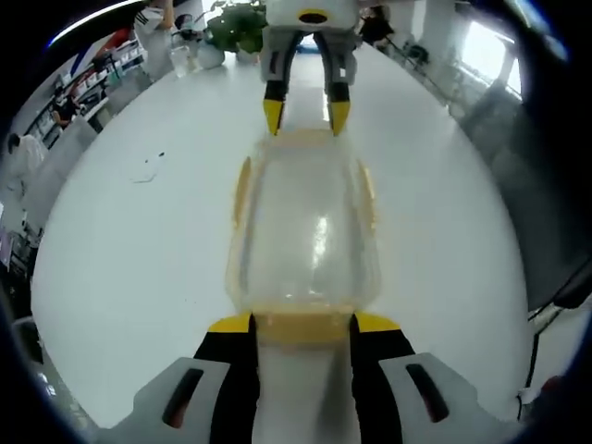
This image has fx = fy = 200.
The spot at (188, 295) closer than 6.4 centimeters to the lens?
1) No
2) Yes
1
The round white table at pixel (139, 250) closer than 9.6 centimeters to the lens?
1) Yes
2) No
2
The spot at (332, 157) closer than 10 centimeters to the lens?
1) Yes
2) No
2
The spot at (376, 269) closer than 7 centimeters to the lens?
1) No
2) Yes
1
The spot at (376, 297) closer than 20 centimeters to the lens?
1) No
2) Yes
2
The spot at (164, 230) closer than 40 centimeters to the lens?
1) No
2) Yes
2
